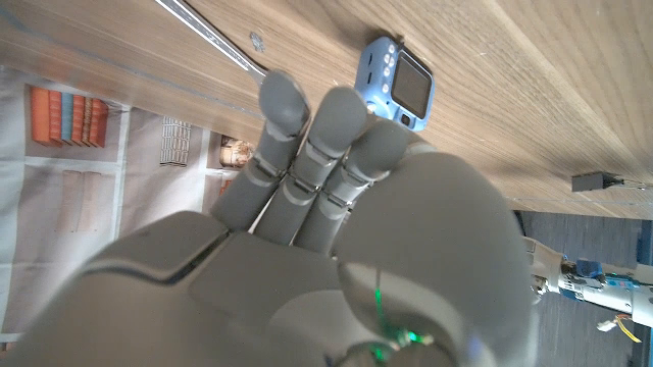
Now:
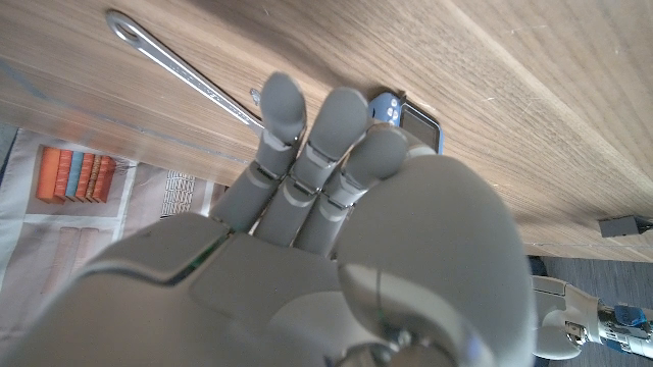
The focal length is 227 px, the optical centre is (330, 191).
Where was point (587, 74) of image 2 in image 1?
[570, 34]
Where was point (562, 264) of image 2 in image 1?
[539, 219]
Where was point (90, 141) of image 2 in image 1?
[78, 81]
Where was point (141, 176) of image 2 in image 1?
[136, 122]
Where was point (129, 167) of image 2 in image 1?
[122, 112]
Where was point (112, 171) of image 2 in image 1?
[106, 116]
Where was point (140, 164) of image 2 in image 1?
[133, 109]
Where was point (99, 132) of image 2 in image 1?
[89, 72]
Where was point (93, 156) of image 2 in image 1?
[83, 98]
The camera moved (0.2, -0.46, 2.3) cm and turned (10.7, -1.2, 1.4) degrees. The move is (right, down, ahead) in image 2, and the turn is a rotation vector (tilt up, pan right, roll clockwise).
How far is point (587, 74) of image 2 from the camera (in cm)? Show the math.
Same point in image 1: (570, 34)
Lens distortion: small, but non-square pixels can throw off triangulation
Depth ≈ 14.2 cm
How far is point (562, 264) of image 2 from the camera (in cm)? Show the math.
Same point in image 1: (539, 219)
Lens distortion: small
Corrected for the turn = (539, 219) rotated by (-10.7, 1.2, -1.4) degrees = (558, 259)
Disparity in y = 259 − 264 = -5 px, too small to triangulate
Depth ≈ 142.3 cm
